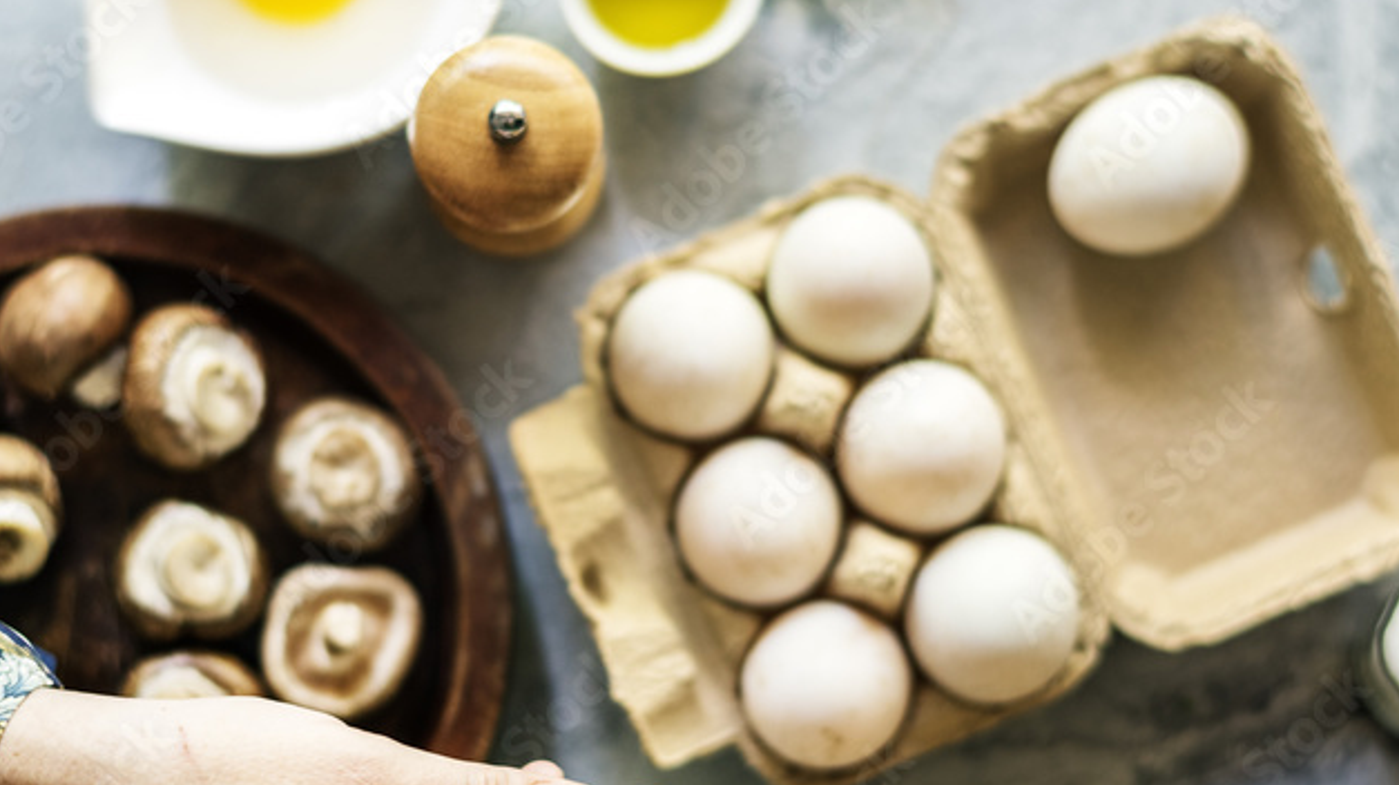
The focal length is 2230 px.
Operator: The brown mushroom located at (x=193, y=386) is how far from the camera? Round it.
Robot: Around 62 cm
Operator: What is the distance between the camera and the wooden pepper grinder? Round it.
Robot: Around 57 cm
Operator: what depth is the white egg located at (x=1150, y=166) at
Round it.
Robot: Around 61 cm
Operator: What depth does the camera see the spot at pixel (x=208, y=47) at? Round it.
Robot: Around 65 cm
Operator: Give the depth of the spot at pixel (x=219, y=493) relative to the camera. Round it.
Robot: Around 64 cm
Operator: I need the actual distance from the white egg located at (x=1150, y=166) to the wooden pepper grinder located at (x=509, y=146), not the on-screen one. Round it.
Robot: Around 18 cm
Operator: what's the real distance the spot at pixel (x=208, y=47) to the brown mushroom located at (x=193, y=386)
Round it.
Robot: Around 10 cm
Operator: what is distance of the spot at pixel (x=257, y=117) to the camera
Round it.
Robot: Around 63 cm
